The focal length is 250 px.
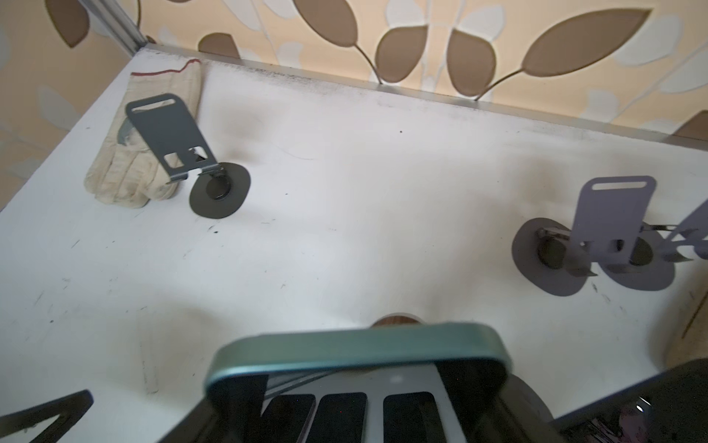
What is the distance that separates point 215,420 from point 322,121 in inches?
14.96

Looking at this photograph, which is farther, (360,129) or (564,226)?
(360,129)

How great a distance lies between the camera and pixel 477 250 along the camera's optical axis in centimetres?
29.9

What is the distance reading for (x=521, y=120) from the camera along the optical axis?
368 millimetres

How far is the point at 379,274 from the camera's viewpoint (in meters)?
0.29

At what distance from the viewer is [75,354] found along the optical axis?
277 mm

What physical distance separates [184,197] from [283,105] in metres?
0.20

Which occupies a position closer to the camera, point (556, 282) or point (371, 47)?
point (556, 282)

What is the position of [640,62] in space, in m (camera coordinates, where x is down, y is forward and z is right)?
(-0.176, 0.301, 0.342)

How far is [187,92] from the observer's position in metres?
0.40

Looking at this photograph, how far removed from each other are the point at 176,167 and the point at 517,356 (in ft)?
1.43

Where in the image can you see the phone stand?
(395, 319)

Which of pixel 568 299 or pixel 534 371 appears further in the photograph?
pixel 568 299

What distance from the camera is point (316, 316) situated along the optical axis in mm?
280

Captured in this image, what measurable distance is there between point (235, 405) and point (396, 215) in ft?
0.91

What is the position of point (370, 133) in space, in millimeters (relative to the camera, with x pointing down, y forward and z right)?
(-117, 374, 16)

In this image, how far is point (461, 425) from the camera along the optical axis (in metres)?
0.07

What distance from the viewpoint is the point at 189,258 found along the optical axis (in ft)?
1.03
